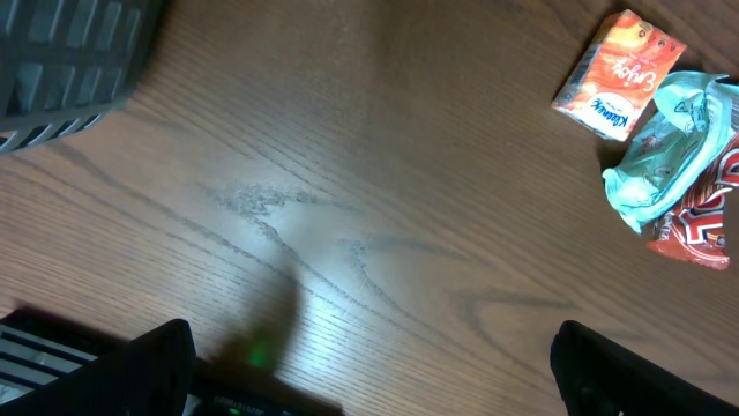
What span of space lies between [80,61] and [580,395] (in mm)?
254

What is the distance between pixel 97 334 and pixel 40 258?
8.2 cm

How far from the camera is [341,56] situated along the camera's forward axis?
0.904 ft

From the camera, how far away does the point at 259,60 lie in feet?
0.902

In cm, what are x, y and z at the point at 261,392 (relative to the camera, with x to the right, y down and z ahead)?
(-10.6, 17.7, 35.8)

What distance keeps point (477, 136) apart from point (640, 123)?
0.428 feet

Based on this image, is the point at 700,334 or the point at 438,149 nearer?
the point at 438,149

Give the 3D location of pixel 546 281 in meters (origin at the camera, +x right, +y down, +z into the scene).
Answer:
(0.155, 0.065, 0.332)

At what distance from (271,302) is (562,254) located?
10.17 inches

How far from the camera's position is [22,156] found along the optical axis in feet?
0.951

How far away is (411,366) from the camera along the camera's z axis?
0.354 meters

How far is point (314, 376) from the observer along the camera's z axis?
13.94 inches

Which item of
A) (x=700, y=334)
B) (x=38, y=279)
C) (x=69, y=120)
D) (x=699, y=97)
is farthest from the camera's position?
(x=700, y=334)

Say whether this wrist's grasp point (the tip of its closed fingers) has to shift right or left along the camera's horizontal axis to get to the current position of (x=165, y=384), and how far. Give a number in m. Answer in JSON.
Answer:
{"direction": "left", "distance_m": 0.046}

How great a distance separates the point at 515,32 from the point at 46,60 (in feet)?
0.925

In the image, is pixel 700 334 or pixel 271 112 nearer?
pixel 271 112

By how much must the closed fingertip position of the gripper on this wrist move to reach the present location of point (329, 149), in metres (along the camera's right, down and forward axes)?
(-0.032, -0.080, 0.199)

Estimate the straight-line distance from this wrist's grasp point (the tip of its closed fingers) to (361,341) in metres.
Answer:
0.265

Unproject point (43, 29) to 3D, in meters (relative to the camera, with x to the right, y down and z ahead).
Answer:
(-0.142, -0.077, 0.161)

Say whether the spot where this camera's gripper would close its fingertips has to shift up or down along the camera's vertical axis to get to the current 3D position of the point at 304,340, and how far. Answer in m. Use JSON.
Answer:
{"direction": "down", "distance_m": 0.087}

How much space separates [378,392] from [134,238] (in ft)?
0.853

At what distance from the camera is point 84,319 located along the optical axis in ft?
1.087

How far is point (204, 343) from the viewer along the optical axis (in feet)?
1.119

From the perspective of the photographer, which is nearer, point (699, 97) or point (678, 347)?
point (699, 97)

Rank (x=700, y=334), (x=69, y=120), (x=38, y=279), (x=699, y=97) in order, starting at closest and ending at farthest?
1. (x=69, y=120)
2. (x=699, y=97)
3. (x=38, y=279)
4. (x=700, y=334)

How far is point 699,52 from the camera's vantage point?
0.281m

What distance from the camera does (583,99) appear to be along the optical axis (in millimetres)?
260
